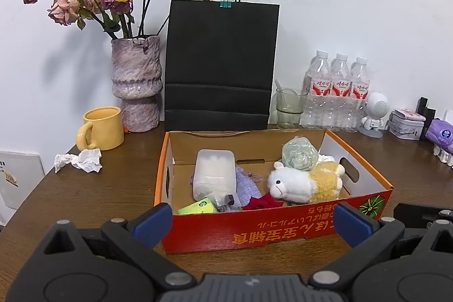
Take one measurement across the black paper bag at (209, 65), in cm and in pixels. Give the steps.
True span: about 24.9 cm
Edge pixels: (165, 63), (273, 70)
Span in the image = sqrt((273 - 165)^2 + (70 - 63)^2) = 108 px
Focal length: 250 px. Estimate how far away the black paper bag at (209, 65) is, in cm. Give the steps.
Depth = focal length * true span / span in the image = 250 * 24.9 / 108 = 57.6 cm
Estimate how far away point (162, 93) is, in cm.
63.8
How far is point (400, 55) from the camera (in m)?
0.683
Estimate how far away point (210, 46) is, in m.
0.538
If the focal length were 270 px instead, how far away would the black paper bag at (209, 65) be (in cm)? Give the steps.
Depth = focal length * true span / span in the image = 270 * 24.9 / 108 = 62.2 cm
